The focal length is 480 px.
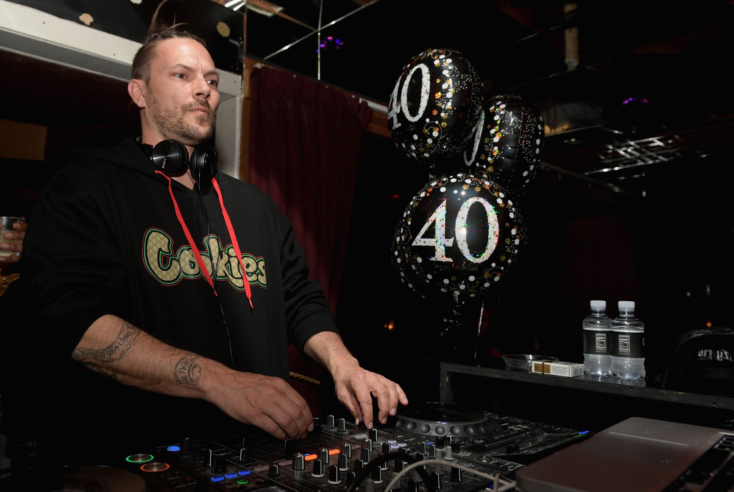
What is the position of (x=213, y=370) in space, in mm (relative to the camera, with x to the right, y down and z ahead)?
(-300, 243, 942)

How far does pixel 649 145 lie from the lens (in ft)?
16.2

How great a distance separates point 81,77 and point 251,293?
1.75 m

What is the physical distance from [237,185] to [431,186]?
777 mm

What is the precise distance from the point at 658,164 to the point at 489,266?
494 cm

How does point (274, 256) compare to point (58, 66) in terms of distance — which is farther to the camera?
point (58, 66)

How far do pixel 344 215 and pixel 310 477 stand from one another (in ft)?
8.55

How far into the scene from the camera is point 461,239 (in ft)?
5.90

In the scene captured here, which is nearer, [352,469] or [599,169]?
[352,469]

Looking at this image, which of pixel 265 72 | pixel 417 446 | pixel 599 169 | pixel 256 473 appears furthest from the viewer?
pixel 599 169

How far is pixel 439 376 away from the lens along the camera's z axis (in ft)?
5.51

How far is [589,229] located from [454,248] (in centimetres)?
626

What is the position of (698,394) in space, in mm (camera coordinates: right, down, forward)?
(751, 337, 1090)

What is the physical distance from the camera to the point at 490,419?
1.09 m

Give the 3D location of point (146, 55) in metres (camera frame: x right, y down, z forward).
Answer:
(-0.70, -0.60, 1.52)

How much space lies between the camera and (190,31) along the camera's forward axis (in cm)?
237

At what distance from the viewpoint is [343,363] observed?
1.18 metres

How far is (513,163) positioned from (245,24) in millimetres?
1706

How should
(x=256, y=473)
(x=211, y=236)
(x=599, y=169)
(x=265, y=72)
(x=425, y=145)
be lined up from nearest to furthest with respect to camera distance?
(x=256, y=473), (x=211, y=236), (x=425, y=145), (x=265, y=72), (x=599, y=169)

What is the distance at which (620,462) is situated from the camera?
534 mm

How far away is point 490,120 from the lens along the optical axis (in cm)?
216

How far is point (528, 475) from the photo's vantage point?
1.57 ft

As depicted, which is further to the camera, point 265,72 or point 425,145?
point 265,72
